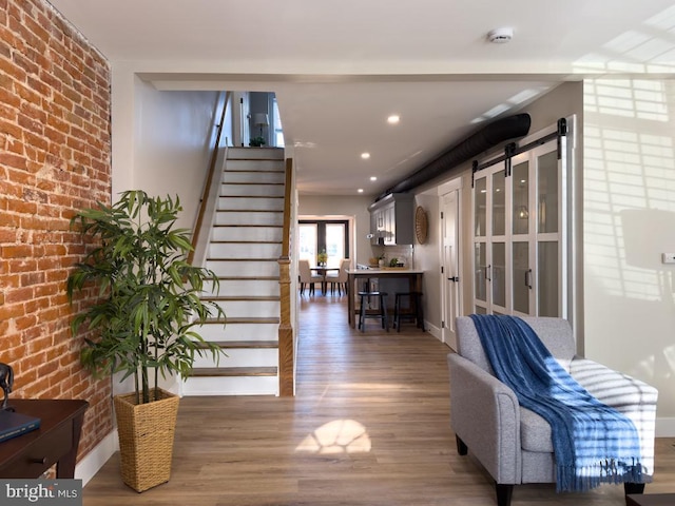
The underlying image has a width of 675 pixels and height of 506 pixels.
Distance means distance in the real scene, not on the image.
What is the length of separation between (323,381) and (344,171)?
380 cm

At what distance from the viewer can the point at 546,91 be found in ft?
11.8

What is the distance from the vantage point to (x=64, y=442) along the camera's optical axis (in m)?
1.69

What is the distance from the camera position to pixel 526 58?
119 inches

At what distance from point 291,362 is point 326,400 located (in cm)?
45

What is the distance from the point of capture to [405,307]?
26.1 feet

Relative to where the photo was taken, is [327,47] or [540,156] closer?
[327,47]

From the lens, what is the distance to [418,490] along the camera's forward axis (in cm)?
250

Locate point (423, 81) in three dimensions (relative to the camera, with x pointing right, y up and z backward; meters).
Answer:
(0.63, 1.26, -3.34)

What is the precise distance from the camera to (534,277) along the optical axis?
379 cm

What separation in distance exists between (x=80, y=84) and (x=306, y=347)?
419 cm

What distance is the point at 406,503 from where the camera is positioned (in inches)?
93.6

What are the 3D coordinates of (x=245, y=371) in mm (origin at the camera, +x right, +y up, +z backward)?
(-839, -1079, -4117)

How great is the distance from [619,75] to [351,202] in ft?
25.6

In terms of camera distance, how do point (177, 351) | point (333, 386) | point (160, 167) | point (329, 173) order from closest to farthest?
1. point (177, 351)
2. point (160, 167)
3. point (333, 386)
4. point (329, 173)

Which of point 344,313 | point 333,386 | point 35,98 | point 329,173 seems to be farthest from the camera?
point 344,313

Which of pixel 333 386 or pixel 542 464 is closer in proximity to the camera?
pixel 542 464

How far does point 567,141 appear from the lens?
10.9ft

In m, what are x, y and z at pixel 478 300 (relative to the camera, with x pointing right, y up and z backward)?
(1.58, -0.54, -5.07)

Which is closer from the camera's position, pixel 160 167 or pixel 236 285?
pixel 160 167

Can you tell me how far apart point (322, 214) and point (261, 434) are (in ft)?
25.8

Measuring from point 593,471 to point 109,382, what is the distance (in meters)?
2.86

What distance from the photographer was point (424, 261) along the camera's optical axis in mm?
7469
